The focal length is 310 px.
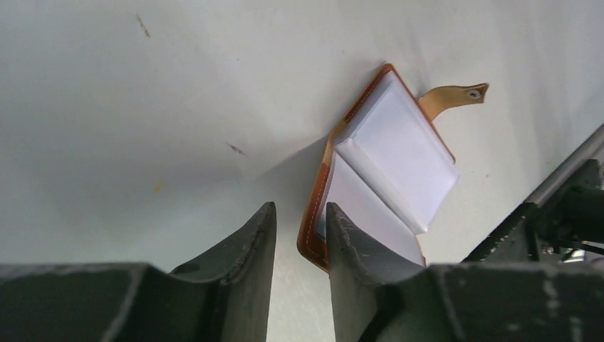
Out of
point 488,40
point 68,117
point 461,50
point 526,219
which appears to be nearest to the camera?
point 68,117

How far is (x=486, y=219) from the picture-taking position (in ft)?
0.961

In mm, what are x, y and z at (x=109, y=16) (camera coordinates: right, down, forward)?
(-85, -68, 132)

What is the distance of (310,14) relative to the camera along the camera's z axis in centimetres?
18.5

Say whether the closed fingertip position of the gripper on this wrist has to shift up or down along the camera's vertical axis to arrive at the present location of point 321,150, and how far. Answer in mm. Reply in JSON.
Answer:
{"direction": "up", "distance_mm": 31}

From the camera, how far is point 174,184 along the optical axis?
0.148 m

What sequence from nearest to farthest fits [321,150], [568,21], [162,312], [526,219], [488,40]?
[162,312] → [321,150] → [488,40] → [526,219] → [568,21]

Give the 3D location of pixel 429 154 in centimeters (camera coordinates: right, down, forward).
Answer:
(8.8, -1.3, 21.5)

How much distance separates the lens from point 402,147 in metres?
0.200

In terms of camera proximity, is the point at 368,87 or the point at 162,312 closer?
the point at 162,312

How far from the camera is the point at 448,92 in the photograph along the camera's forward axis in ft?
0.798

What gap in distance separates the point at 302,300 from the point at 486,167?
21.9 cm

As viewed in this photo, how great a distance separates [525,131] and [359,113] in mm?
248

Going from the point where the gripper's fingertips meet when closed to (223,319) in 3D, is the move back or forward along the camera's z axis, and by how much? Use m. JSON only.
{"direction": "back", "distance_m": 0.094}

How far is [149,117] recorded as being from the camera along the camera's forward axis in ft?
0.465

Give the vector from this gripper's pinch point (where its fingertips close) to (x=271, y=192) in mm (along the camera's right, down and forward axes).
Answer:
(-17, -6, 26)

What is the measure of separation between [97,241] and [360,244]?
0.115 meters

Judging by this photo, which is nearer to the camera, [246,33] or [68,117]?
[68,117]

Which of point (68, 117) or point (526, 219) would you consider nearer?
point (68, 117)

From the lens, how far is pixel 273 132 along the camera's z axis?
0.175 metres

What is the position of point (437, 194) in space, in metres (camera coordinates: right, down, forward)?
(0.098, 0.016, 0.222)

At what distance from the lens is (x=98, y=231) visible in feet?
0.435

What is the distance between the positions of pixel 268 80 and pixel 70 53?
0.294 ft

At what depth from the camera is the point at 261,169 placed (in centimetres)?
17.1

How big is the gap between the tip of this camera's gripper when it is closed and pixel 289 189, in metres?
0.033

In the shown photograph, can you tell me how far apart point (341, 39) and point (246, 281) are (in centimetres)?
17.4

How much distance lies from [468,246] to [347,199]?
6.88 inches
